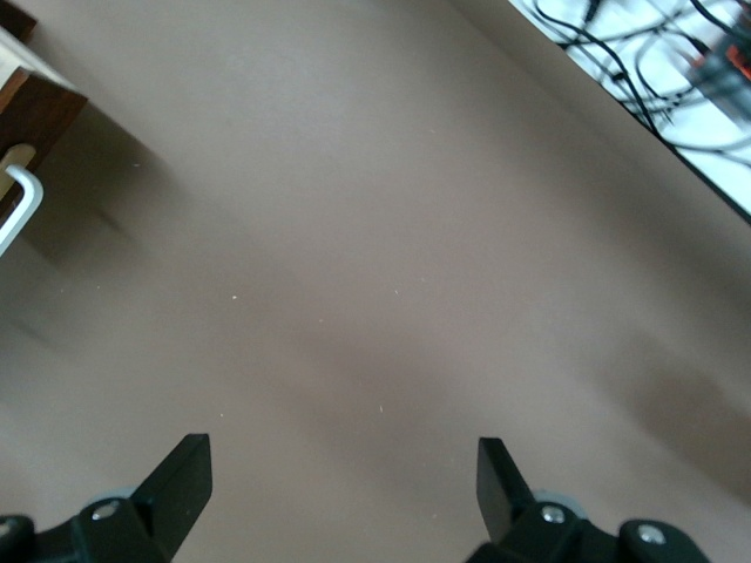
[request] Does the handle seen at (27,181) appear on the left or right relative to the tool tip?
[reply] left
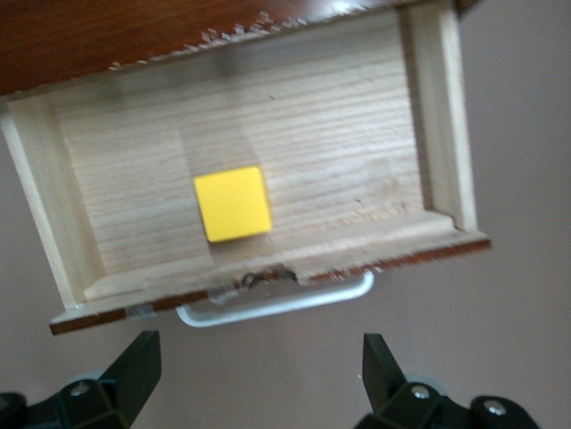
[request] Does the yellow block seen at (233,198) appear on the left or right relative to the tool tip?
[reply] left
